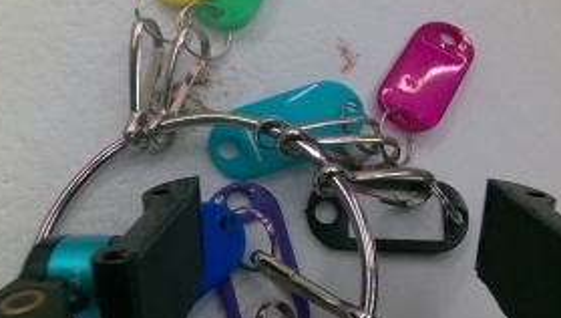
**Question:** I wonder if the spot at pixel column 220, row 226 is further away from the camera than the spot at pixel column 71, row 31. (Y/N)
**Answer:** N

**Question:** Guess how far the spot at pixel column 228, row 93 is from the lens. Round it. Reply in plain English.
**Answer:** The range from the camera to the spot at pixel column 228, row 93 is 0.14 m.

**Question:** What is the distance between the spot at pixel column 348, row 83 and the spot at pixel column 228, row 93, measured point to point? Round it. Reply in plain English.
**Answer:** A straight line from the spot at pixel column 348, row 83 to the spot at pixel column 228, row 93 would be 0.04 m long.

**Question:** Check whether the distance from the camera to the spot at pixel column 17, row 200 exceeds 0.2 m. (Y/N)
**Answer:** N

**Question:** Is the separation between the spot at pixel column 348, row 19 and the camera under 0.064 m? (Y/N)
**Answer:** N

